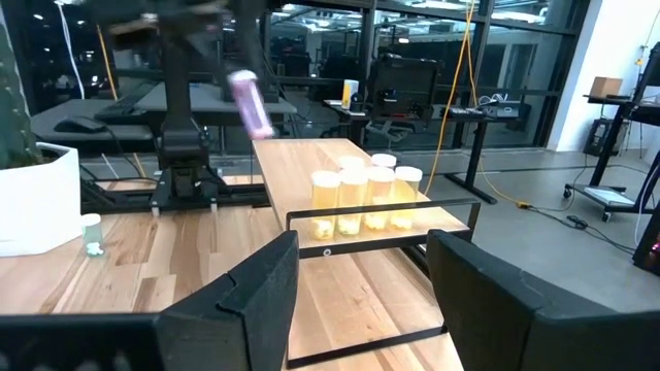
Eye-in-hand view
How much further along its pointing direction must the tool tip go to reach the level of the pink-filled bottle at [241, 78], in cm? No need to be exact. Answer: 25 cm.
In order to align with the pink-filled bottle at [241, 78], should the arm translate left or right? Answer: Left.
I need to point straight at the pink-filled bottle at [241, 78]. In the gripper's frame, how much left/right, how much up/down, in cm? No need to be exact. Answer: 10 cm left, then 4 cm up.
